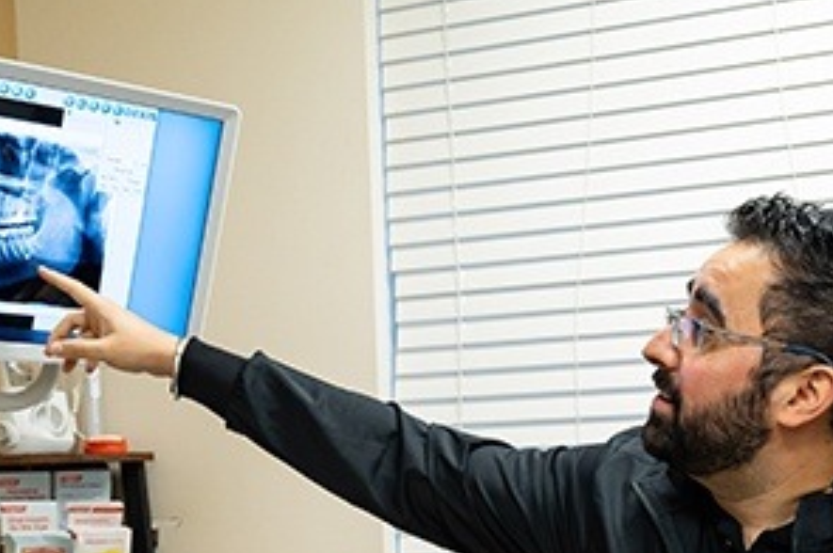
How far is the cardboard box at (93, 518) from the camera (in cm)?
265.2
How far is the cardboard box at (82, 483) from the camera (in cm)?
273.0
